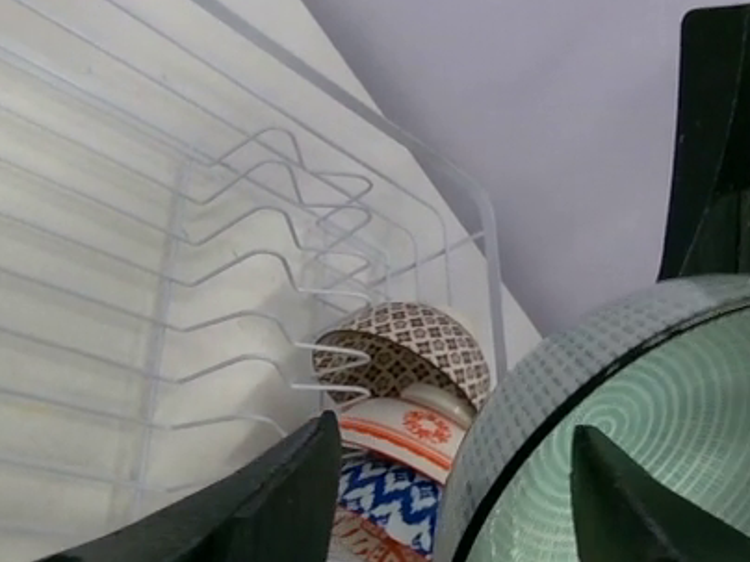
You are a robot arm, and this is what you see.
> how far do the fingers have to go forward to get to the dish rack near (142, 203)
Something like 26.5 cm.
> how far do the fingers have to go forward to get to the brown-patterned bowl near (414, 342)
Looks like 17.5 cm.
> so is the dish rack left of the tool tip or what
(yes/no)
yes
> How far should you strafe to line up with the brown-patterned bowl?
Close to 3.4 cm to the left.
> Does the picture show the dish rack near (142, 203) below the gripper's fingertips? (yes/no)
No.
